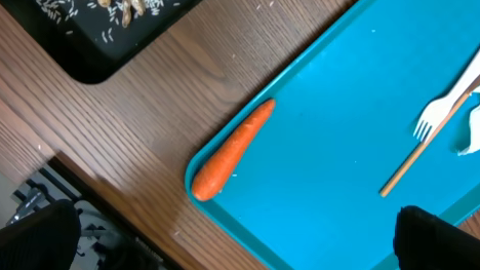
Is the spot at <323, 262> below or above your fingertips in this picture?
Below
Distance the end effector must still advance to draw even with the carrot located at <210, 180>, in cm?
Approx. 21.4 centimeters
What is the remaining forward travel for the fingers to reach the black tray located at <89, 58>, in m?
Approx. 0.255 meters
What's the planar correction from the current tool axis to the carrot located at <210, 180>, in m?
Left 0.030 meters; down 0.163 meters
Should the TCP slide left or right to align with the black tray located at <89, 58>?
Left
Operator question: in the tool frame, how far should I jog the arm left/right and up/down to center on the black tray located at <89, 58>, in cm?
Left 15.3 centimeters; down 3.9 centimeters
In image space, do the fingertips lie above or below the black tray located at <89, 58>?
Below
